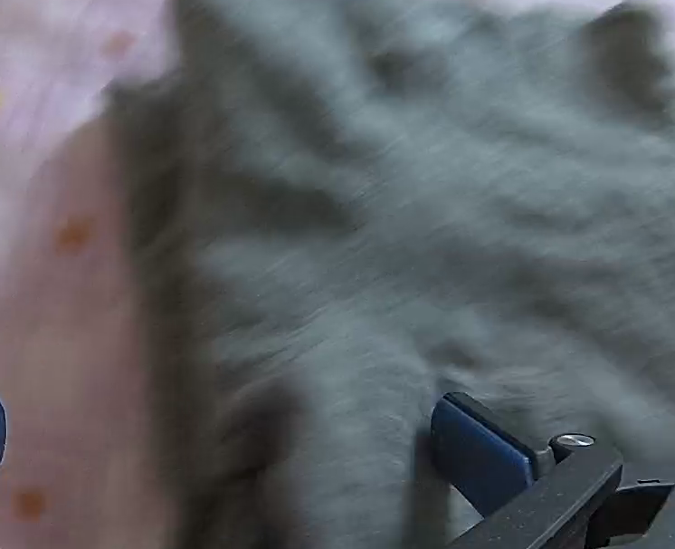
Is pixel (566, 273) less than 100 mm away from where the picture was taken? no
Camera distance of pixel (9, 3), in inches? 9 in
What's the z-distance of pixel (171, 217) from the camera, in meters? 0.20 m
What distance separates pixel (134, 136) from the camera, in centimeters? 21 cm
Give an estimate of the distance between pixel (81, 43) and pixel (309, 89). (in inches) 4 in
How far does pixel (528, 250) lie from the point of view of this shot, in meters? 0.19 m
